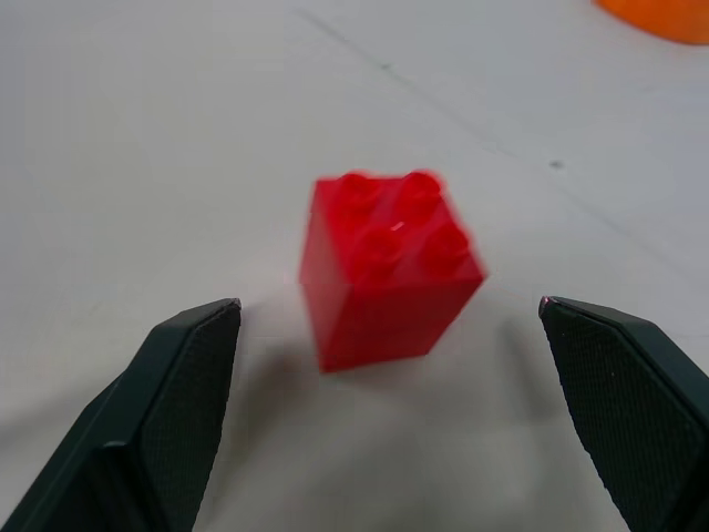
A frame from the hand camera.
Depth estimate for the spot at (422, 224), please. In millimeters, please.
The spot at (422, 224) sits about 94 millimeters away.
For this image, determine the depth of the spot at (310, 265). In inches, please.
4.2 inches from the camera.
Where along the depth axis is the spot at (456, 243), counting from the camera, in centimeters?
8.8 centimeters.
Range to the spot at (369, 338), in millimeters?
The depth is 97 millimeters.
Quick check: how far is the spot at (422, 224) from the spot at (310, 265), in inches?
They're about 1.1 inches apart.
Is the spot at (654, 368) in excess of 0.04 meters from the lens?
yes
